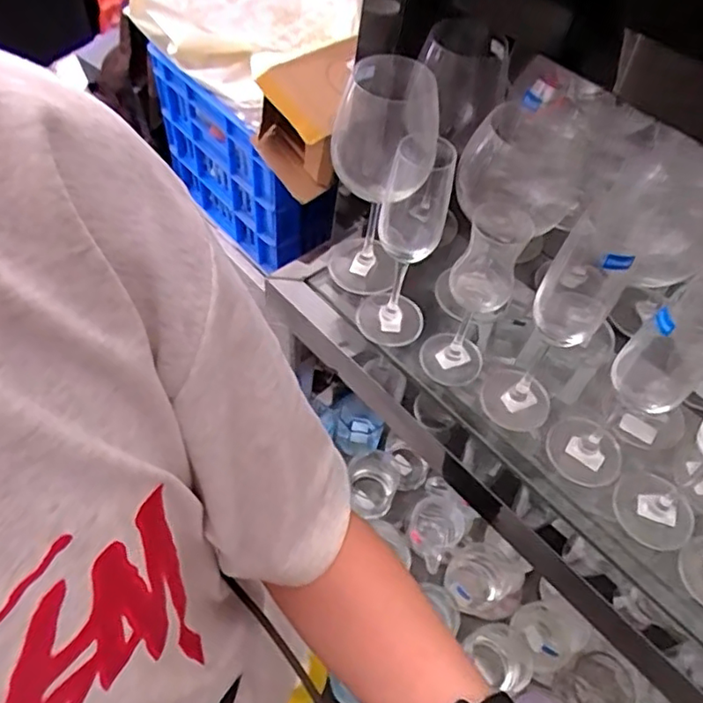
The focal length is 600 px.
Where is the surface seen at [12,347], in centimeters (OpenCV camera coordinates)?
(-11.2, -0.1, 19.8)

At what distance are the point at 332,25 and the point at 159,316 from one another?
0.82 m

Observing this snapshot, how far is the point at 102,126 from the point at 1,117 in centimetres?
3.5

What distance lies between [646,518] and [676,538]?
2.7 cm

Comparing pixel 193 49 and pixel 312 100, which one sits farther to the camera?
pixel 193 49

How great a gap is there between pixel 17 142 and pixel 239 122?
2.050 ft

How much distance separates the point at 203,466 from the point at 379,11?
45.9 centimetres

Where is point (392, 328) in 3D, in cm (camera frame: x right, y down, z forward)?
(4.2, -2.4, 61.4)

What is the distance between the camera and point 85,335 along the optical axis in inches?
8.21

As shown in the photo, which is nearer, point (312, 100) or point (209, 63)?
point (312, 100)

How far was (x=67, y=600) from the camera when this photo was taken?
0.710ft

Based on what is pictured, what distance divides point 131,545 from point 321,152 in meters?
0.56

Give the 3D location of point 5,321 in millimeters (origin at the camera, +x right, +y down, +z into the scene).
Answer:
(-111, -10, 191)

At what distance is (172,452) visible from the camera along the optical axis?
26.2 centimetres

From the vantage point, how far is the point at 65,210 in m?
0.20

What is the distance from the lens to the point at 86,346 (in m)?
0.21

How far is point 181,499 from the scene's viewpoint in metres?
0.27

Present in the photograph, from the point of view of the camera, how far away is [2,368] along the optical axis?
193mm

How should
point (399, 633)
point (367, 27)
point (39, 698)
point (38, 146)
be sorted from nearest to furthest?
point (38, 146) < point (39, 698) < point (399, 633) < point (367, 27)

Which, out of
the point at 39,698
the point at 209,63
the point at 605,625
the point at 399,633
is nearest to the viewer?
the point at 39,698

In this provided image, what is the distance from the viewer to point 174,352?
0.798ft

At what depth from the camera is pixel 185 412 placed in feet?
0.84
